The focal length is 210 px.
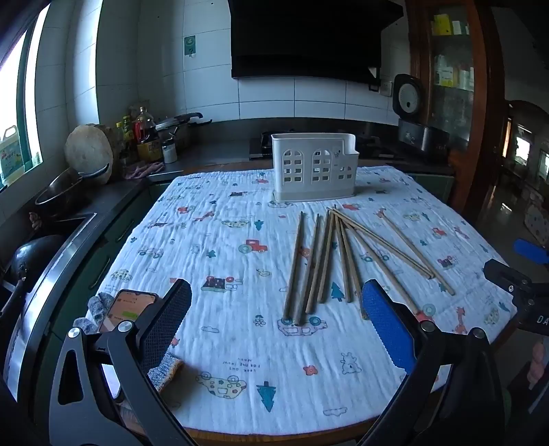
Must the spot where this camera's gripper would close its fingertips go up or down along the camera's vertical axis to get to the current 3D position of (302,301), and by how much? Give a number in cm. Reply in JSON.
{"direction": "down", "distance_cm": 6.2}

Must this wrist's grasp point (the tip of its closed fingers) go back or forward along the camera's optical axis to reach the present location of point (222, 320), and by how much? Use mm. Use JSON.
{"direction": "forward", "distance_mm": 94}

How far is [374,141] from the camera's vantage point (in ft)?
3.23

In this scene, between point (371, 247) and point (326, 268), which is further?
point (371, 247)

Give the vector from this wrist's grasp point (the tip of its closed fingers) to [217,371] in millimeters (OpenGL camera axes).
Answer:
(-60, -117, -39)

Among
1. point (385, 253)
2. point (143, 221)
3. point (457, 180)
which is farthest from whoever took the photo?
point (457, 180)

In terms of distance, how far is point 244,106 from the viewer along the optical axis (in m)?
1.10

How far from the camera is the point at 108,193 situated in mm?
622

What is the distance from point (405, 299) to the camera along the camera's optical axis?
0.752ft

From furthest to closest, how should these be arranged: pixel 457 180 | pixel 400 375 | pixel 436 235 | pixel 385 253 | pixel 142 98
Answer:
pixel 142 98 > pixel 457 180 > pixel 436 235 > pixel 385 253 > pixel 400 375

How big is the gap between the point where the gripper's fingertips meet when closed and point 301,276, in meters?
0.16

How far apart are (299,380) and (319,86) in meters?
1.34

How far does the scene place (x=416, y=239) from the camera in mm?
335

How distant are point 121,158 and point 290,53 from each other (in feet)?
3.27

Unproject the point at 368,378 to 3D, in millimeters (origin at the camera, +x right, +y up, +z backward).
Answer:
(92, -158, -154)

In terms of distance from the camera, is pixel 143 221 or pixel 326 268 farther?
pixel 143 221

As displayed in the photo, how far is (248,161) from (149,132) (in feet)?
1.71

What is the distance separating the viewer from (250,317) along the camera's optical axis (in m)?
0.23

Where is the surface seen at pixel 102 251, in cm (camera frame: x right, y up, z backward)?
(-50.4, -8.6, -45.1)

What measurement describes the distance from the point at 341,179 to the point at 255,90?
934mm

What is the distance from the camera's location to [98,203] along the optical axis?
21.86 inches

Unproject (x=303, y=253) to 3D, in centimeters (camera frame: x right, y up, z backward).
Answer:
(4.1, -4.9, -32.4)

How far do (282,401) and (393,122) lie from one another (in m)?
1.59

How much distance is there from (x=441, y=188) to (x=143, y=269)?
1.27m

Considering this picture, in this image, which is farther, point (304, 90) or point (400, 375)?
point (304, 90)

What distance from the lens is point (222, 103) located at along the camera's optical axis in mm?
1076

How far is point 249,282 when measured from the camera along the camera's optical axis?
276 millimetres
